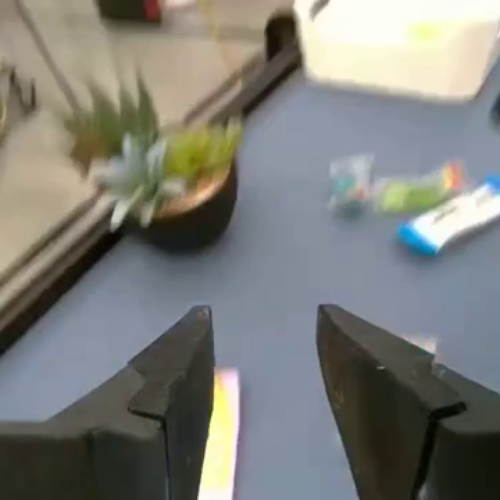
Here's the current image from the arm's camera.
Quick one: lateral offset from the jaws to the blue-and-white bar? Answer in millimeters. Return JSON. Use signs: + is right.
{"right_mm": 148}
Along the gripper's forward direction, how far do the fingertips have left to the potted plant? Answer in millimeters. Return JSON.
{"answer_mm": 182}
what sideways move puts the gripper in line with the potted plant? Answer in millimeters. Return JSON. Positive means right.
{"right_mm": -52}
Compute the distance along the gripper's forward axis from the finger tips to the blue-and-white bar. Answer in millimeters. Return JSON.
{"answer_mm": 201}
